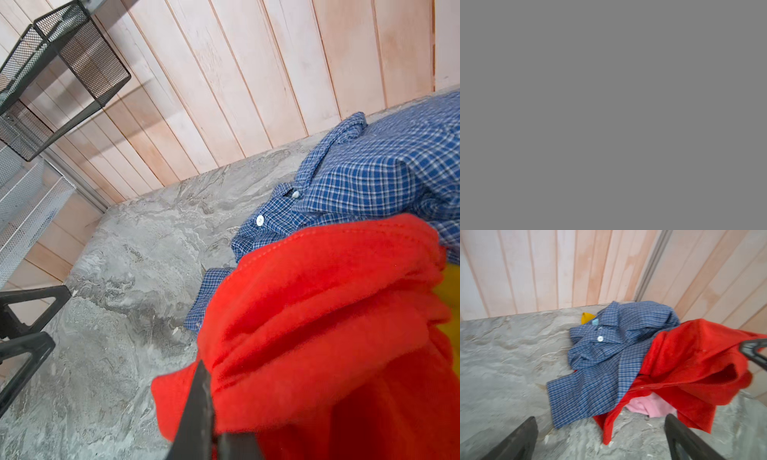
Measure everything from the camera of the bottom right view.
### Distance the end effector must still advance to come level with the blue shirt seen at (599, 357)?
Around 7.9 inches

